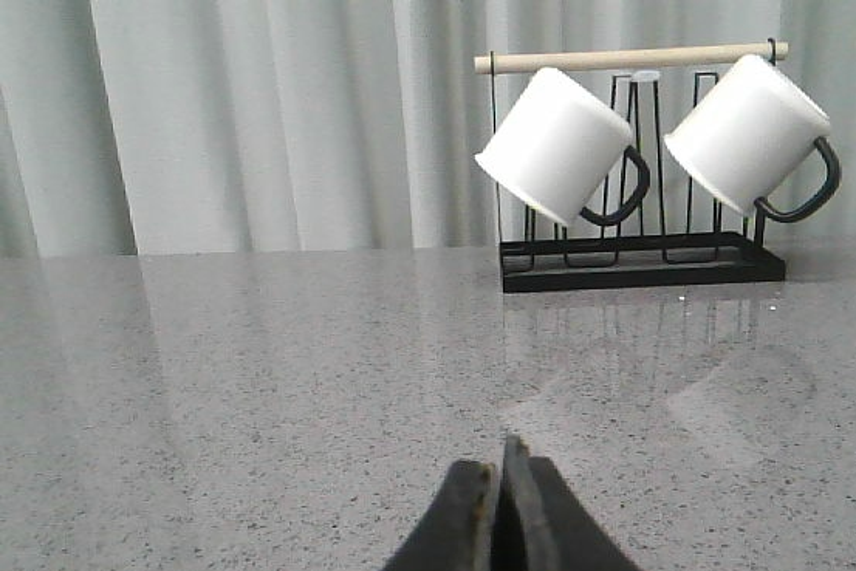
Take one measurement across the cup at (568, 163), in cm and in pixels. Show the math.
True size: about 8.6 cm
Opposite edges: (536, 208), (609, 108)
Size in the image = sqrt((609 - 536)^2 + (208 - 108)^2) = 124 px
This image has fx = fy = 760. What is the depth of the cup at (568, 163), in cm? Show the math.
Distance = focal length * true size / size in the image = 760 * 8.6 / 124 = 52.7 cm
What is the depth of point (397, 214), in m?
0.803
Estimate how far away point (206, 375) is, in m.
0.469
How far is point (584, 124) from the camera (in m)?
0.536
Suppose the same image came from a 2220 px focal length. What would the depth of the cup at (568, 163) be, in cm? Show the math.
Distance = focal length * true size / size in the image = 2220 * 8.6 / 124 = 154.0 cm
